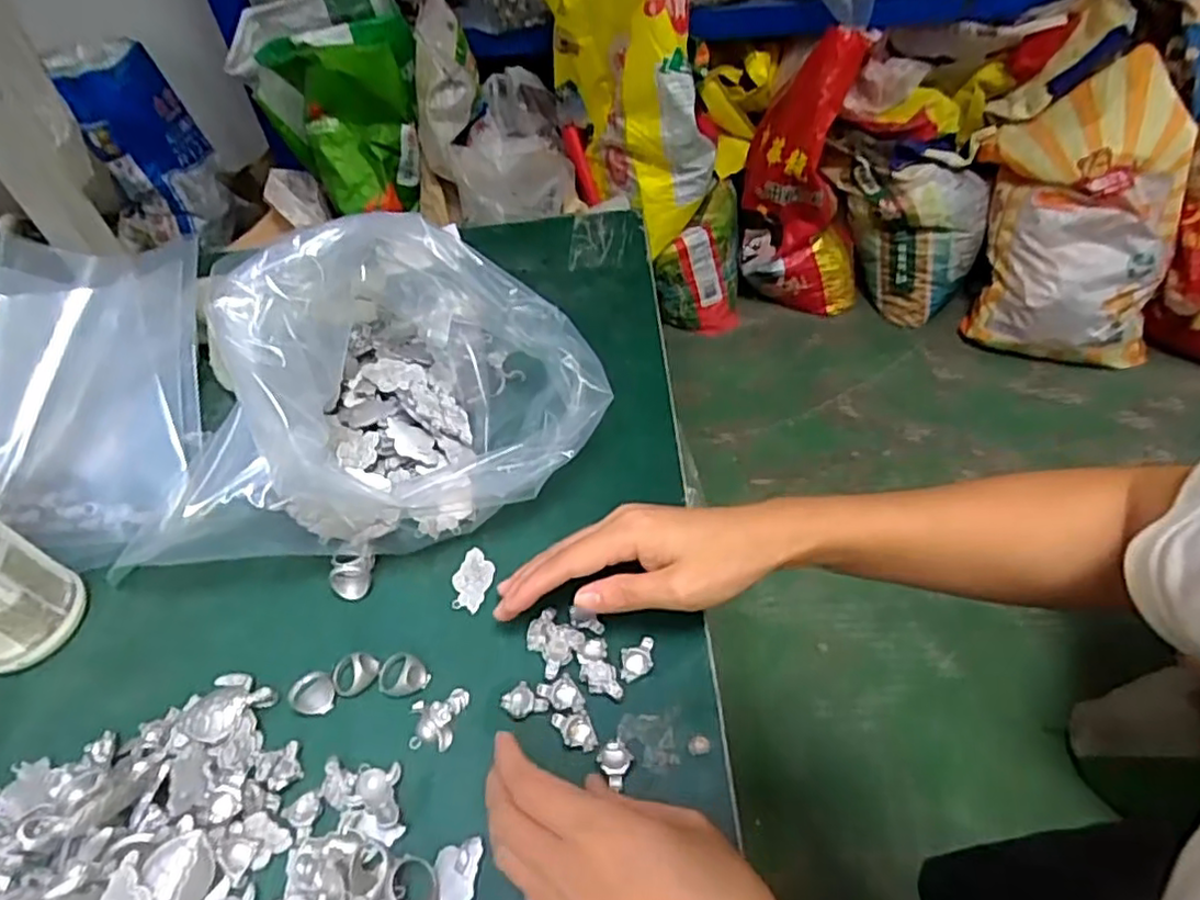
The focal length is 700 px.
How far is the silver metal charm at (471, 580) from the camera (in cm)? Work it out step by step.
Opposite edges: (481, 549), (453, 608)
Actual size ≈ 3.8 cm
Size in pixels = √((481 - 453)² + (608 - 549)²) = 65 px
Distance from the camera = focal length × actual size / size in pixels = 700 × 3.8 / 65 = 40.9 cm
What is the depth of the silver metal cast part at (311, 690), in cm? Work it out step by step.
Opposite edges: (287, 693), (336, 693)
Actual size ≈ 2.5 cm
Size in pixels = 336 - 287 = 49 px
Distance from the camera = focal length × actual size / size in pixels = 700 × 2.5 / 49 = 35.7 cm
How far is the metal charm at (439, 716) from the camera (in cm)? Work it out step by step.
Opposite edges: (410, 748), (469, 692)
Actual size ≈ 4.2 cm
Size in pixels = √((469 - 410)² + (748 - 692)²) = 81 px
Distance from the camera = focal length × actual size / size in pixels = 700 × 4.2 / 81 = 36.3 cm
